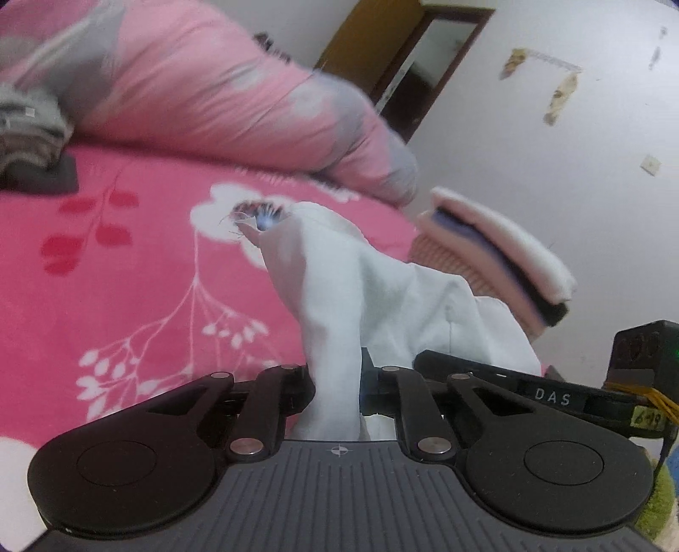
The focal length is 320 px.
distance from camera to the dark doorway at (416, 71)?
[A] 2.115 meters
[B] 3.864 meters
[A]

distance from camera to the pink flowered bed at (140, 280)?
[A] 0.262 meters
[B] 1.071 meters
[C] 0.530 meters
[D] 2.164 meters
[A]

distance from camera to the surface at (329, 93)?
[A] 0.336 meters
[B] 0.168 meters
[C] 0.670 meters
[C]

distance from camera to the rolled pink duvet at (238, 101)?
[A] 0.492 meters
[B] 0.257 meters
[A]

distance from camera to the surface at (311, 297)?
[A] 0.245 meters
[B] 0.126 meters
[B]

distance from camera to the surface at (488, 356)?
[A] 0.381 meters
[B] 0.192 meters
[B]

